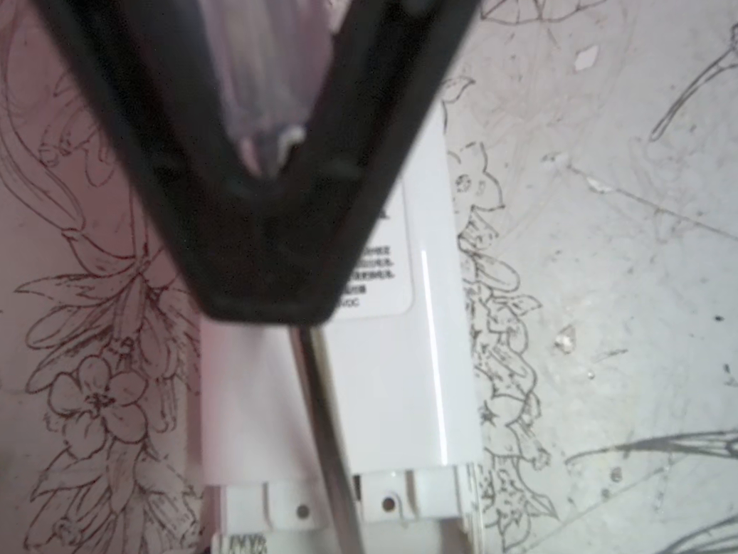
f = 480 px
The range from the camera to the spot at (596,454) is 103 mm.
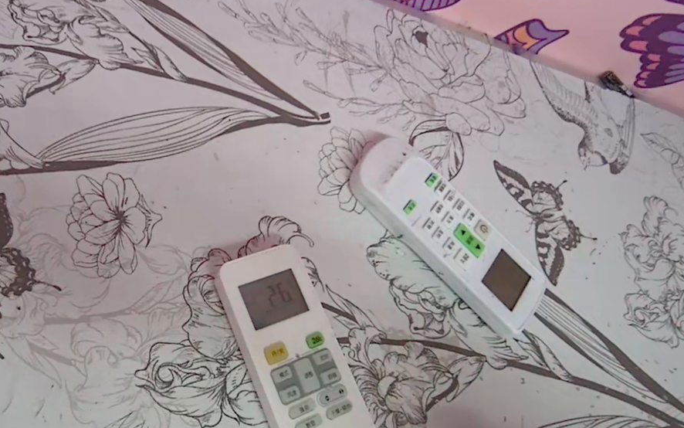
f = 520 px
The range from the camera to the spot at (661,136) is 582 mm.
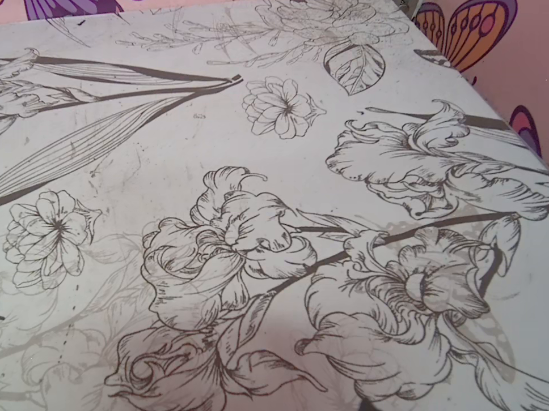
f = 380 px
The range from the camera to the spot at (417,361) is 191 mm.
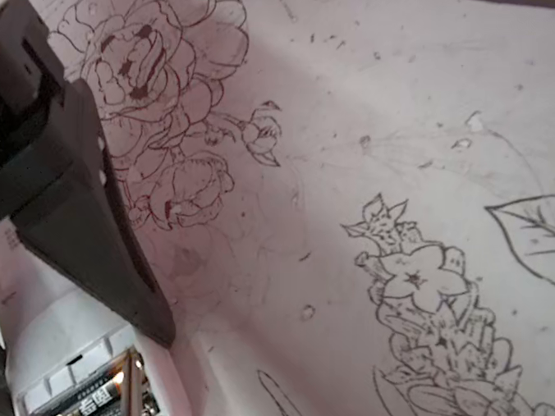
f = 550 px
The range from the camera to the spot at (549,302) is 162 mm.
